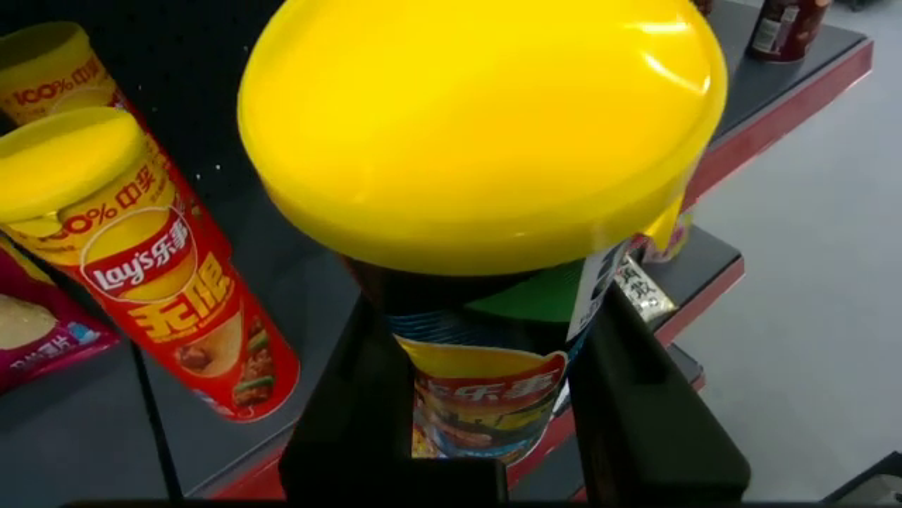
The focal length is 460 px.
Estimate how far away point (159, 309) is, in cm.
22.2
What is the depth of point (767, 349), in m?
1.278
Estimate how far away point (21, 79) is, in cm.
27.4
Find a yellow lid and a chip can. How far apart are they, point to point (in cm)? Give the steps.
Yellow lid: at (73, 148), depth ≈ 18.7 cm
Chip can: at (95, 212), depth ≈ 18.1 cm
Gap across the image ≈ 3.0 cm
Depth gap = 18.7 − 18.1 = 0.6 cm
Total distance = √(gap across the image² + depth gap²) = √(3.0² + 0.6²) = 3.1 cm
